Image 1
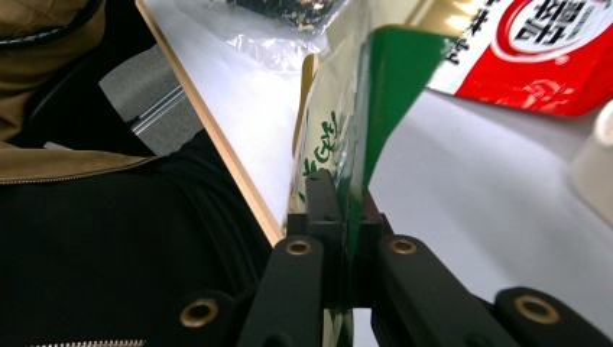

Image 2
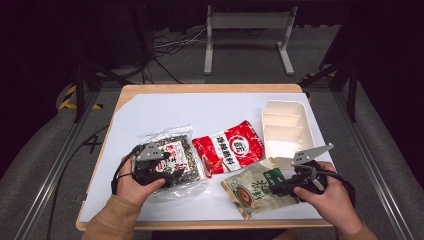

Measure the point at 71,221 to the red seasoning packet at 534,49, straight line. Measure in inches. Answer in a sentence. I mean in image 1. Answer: distance from the point at 71,221 to the red seasoning packet at 534,49 is roughly 14.0 in
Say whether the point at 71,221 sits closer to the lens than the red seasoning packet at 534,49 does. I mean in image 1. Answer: no
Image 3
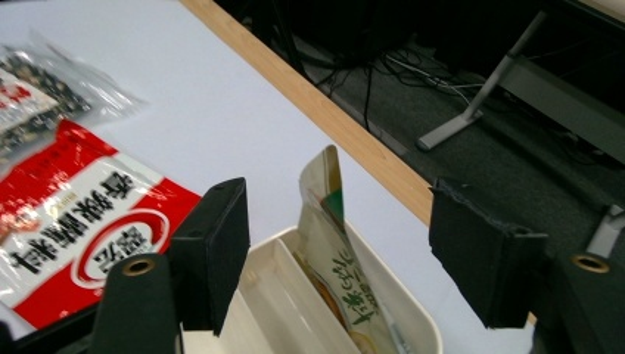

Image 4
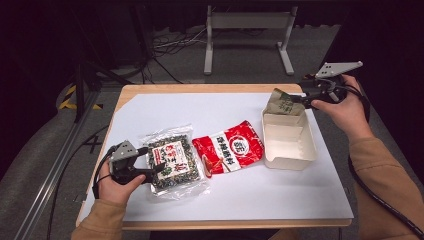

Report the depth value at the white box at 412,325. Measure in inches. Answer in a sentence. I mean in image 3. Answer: Along the camera's viewing axis, the white box at 412,325 is 8.7 in out.
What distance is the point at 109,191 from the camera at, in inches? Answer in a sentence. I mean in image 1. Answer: Seen from the camera, the point at 109,191 lies at a depth of 11.3 in.
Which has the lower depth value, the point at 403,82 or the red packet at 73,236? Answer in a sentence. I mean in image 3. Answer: Out of the point at 403,82 and the red packet at 73,236, closest to the camera is the red packet at 73,236.
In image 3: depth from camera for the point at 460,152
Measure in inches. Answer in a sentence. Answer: Along the camera's viewing axis, the point at 460,152 is 59.3 in out.
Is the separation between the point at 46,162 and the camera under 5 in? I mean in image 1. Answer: no
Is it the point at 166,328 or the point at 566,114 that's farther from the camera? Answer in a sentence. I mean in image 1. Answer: Of the point at 166,328 and the point at 566,114, the more distant from the viewpoint is the point at 566,114.
